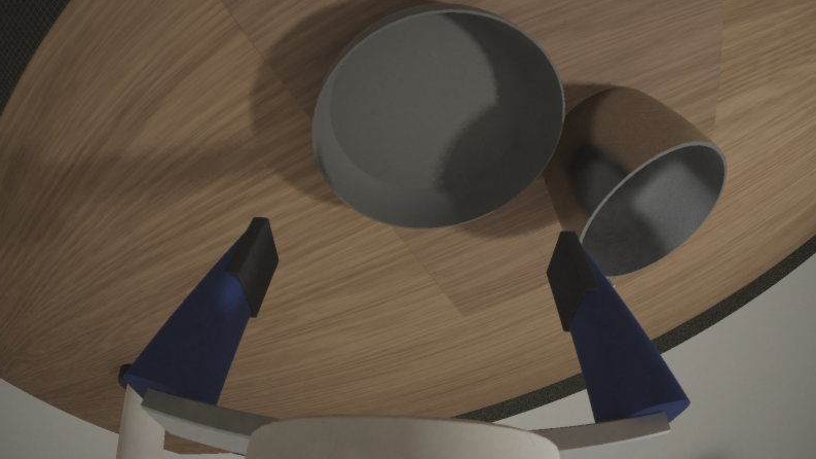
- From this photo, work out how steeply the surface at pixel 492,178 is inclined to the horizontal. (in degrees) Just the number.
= 71
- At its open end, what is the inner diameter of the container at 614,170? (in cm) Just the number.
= 10
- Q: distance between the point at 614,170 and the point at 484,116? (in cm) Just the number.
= 7
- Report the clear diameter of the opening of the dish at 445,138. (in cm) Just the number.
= 12
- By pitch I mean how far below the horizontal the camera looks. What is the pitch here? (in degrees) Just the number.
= 42
